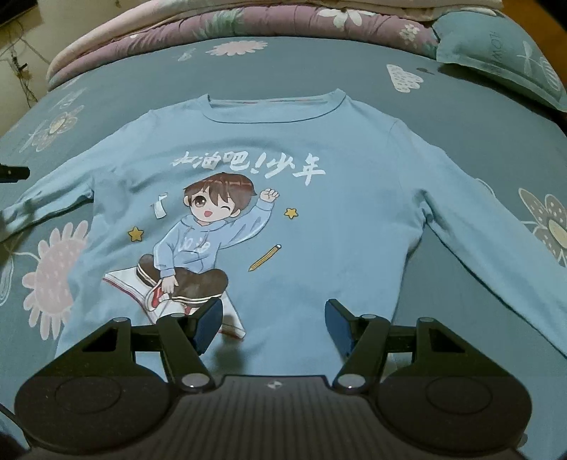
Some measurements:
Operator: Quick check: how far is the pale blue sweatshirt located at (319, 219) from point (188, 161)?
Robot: Roughly 15.9 centimetres.
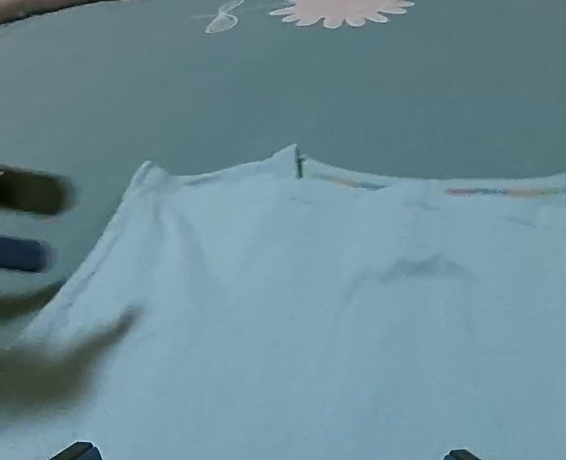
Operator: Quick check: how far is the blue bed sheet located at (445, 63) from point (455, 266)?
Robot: Roughly 23.5 centimetres.
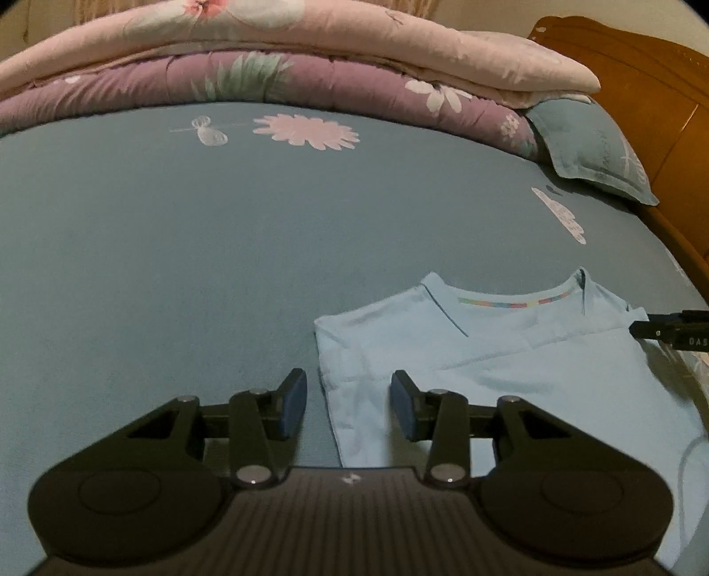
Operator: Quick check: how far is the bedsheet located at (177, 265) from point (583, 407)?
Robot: Roughly 29.5 centimetres.
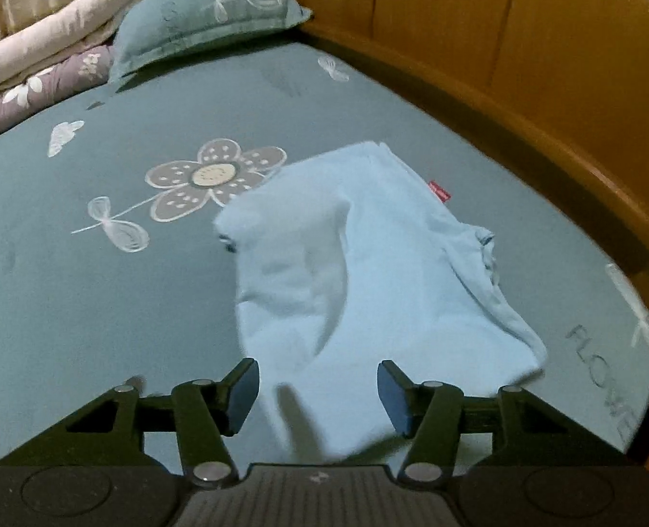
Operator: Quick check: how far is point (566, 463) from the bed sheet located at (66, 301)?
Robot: Roughly 34.2 centimetres.
